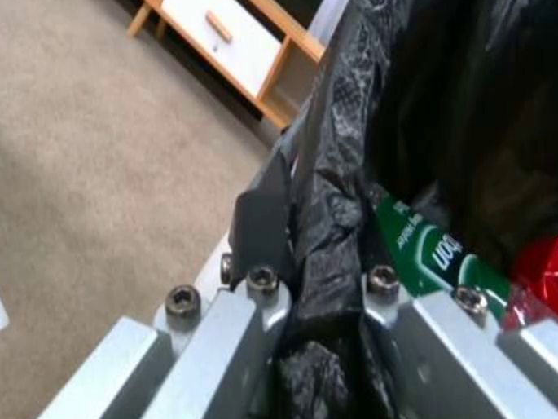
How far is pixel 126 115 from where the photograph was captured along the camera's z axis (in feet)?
3.877

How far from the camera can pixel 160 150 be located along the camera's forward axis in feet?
3.864

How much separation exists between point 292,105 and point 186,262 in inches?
37.56

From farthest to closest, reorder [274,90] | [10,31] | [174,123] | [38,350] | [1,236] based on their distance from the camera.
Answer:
[274,90]
[174,123]
[10,31]
[1,236]
[38,350]

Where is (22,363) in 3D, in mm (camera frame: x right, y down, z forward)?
(-388, 174, 585)

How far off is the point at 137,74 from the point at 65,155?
539 mm

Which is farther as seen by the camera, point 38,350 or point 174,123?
point 174,123

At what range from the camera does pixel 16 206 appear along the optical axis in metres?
0.740

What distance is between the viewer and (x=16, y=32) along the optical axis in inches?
42.66

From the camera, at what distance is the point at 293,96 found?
1747 mm

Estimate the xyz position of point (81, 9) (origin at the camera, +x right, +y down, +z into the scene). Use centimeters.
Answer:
(-74.8, -56.7, 143.0)

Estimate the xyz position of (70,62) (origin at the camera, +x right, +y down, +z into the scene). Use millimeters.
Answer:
(-636, -337, 1160)

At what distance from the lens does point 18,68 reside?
98.9 centimetres

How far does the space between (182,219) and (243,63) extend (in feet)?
2.047

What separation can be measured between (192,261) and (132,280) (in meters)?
0.181

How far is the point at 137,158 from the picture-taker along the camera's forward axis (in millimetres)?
1079

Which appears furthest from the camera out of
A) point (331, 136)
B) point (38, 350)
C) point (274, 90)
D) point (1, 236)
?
point (274, 90)

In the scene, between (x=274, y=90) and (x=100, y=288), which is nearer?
(x=100, y=288)

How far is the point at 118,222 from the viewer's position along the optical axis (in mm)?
889

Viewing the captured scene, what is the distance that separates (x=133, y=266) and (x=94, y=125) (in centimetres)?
38.5

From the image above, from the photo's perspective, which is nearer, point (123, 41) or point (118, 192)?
point (118, 192)

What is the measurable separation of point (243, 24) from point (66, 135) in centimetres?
74.1

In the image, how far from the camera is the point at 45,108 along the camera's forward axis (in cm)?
96.6
